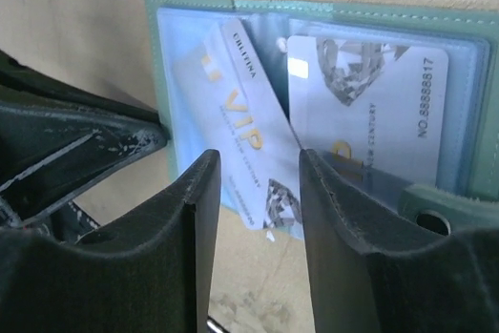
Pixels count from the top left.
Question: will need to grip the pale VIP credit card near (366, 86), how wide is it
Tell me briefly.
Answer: Close to 5.3 cm.

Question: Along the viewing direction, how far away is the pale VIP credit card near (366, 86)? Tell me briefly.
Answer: Roughly 13.4 cm from the viewpoint.

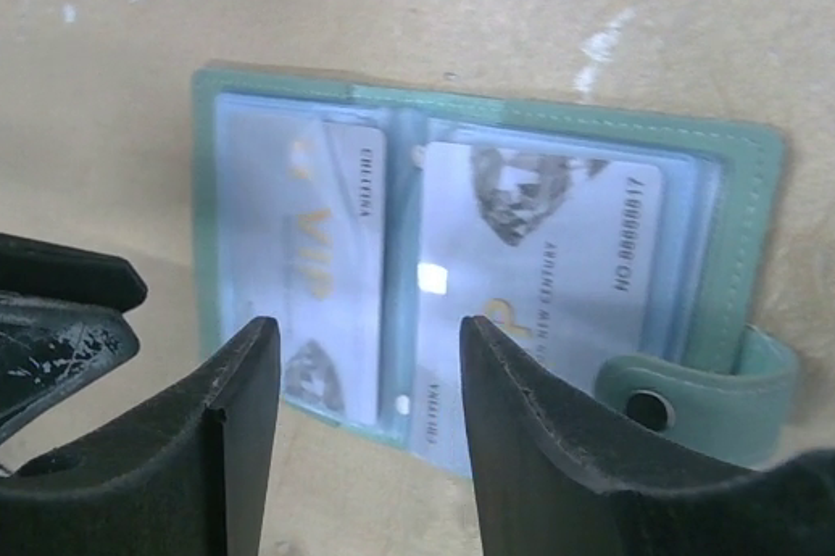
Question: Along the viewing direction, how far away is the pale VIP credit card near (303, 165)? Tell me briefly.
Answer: Roughly 19.9 cm from the viewpoint.

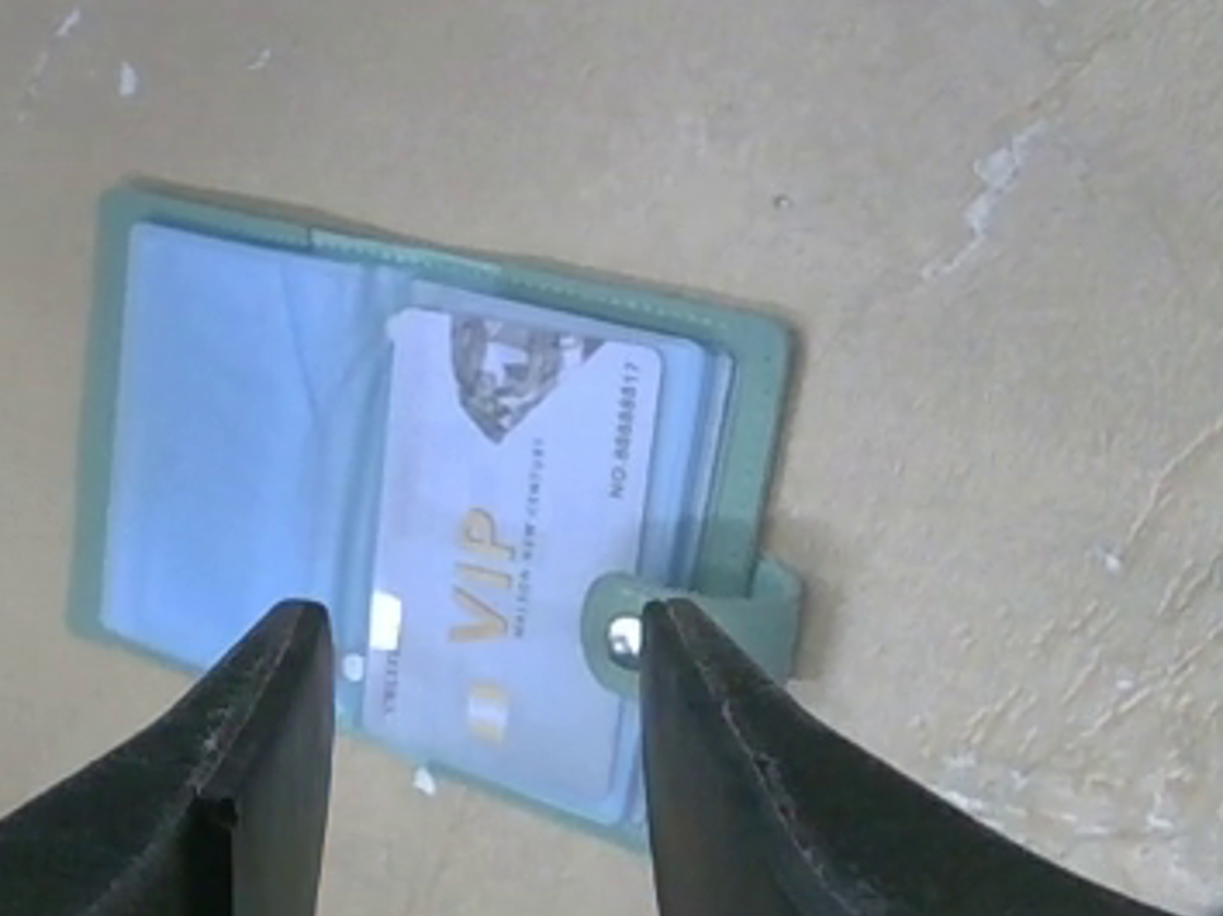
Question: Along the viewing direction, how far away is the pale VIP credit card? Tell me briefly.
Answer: Roughly 28.4 cm from the viewpoint.

